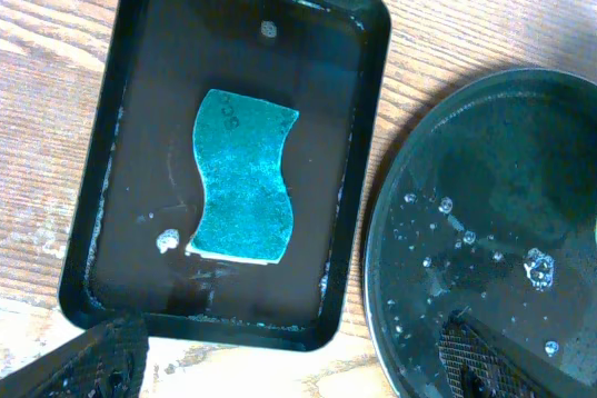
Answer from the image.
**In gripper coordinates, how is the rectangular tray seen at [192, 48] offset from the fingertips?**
left: 78 mm; up: 56 mm; forward: 226 mm

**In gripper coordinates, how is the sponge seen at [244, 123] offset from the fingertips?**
left: 39 mm; up: 2 mm; forward: 208 mm

